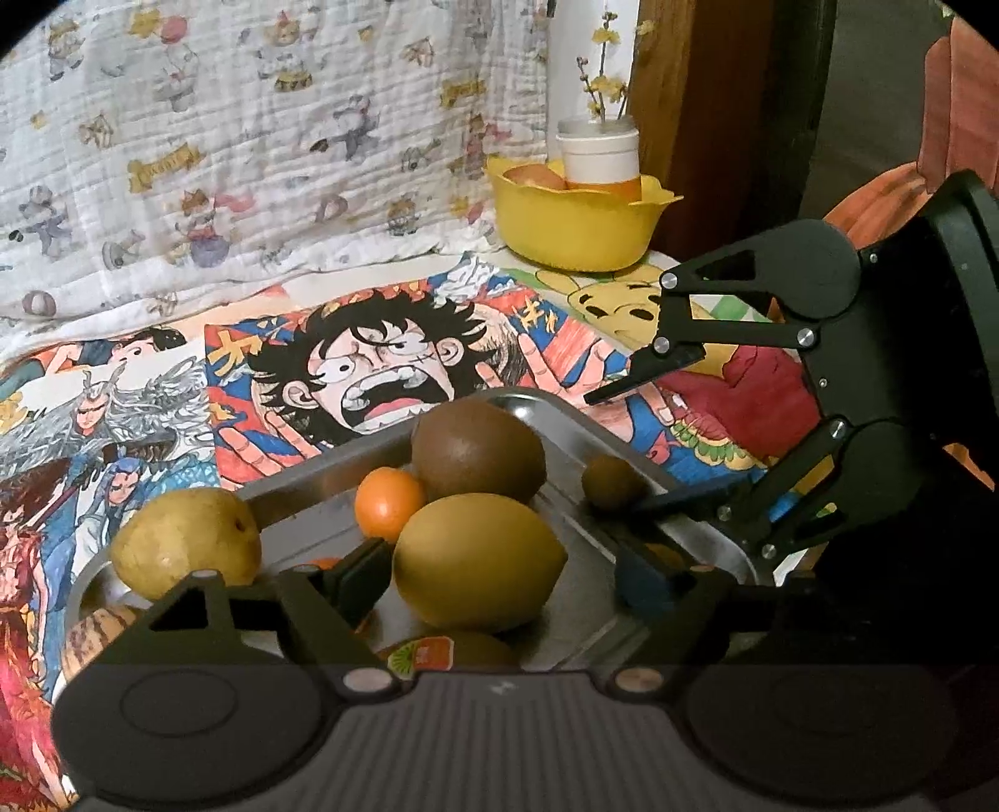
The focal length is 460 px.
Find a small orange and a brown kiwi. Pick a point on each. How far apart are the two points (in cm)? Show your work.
Small orange: at (390, 495), depth ≈ 19.4 cm
Brown kiwi: at (469, 446), depth ≈ 19.8 cm
Difference in the image plane ≈ 4.0 cm
Depth difference = 19.8 - 19.4 = 0.4 cm
Distance = √(difference in the image plane² + depth difference²) = √(4.0² + 0.4²) = 4.0 cm
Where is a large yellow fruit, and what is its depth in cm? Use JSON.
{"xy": [476, 562], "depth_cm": 15.1}
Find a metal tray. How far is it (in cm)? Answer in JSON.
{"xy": [303, 508], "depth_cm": 21.8}
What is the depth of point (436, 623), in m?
0.152
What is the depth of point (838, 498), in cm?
15.4
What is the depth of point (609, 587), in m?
0.199
